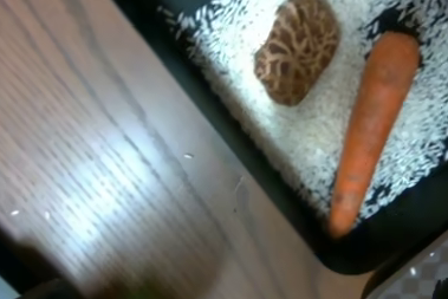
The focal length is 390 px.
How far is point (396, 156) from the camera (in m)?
0.260
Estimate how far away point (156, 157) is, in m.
0.260
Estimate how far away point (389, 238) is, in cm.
26.1
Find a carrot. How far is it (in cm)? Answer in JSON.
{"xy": [391, 64], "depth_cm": 21.8}
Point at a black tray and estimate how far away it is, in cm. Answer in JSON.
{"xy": [382, 244], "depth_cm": 26.2}
